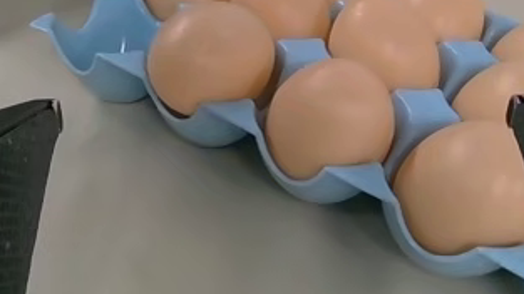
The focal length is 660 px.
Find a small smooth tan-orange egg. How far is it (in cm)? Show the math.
Pixel: (328, 114)
Edge pixels: (265, 131), (390, 101)
Apparent span = √((390 - 265)² + (131 - 101)²) = 129 px
Actual span ≈ 4.3 cm
Distance from the camera = focal length · actual span / apparent span = 660 · 4.3 / 129 = 22.0 cm
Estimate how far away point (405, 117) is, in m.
0.218
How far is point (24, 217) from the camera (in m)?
0.088
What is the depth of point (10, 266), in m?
0.082
